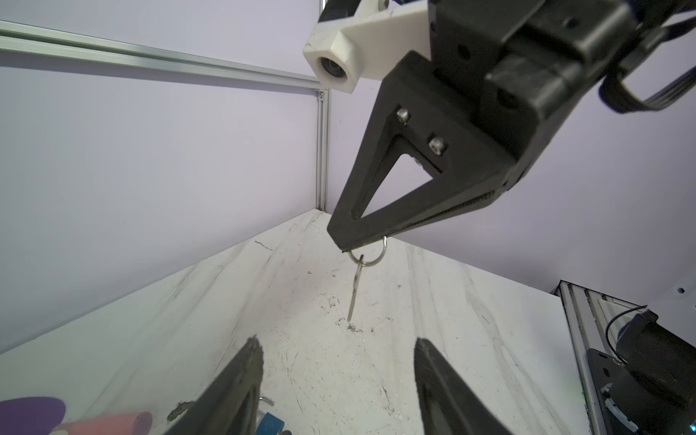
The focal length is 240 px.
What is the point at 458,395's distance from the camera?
0.067 meters

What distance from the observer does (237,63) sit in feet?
1.696

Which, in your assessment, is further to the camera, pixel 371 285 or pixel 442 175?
pixel 371 285

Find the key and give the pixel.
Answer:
[354, 294]

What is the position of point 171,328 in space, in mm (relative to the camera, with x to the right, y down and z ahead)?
(-283, 178, 406)

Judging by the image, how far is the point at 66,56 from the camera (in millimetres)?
330

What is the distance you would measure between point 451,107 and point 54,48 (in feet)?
1.653

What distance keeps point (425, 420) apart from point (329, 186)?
832 millimetres

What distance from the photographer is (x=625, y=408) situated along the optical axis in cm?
31.7

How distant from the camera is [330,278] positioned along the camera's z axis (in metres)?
0.545

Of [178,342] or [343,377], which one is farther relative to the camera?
[178,342]

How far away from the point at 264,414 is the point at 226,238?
1.414 ft

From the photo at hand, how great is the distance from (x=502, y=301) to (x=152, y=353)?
0.644 m

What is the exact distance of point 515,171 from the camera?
0.092 m

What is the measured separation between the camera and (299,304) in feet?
1.547

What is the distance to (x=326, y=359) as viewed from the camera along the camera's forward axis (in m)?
0.376

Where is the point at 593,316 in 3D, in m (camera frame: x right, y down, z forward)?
(0.511, 0.195, 0.495)

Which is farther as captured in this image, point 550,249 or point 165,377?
point 550,249
